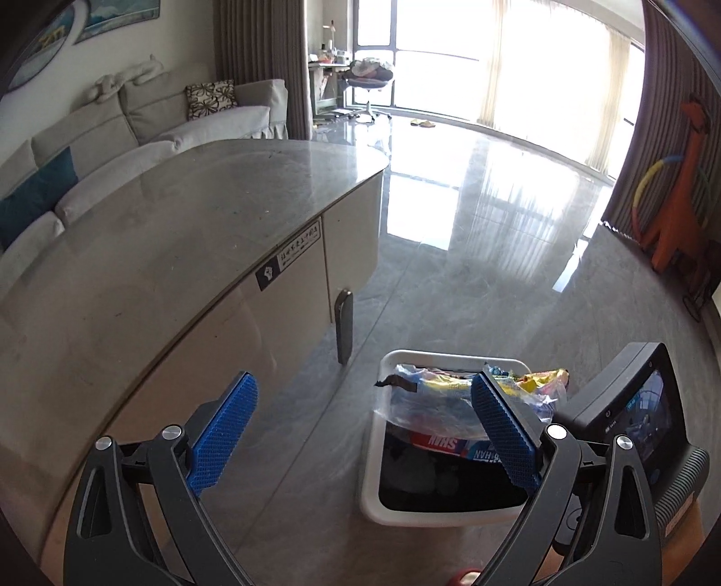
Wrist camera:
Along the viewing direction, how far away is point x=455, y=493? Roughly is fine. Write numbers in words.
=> twenty-three centimetres
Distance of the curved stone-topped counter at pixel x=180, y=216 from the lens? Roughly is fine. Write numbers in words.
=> thirty-four centimetres
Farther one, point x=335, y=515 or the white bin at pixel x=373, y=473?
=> point x=335, y=515
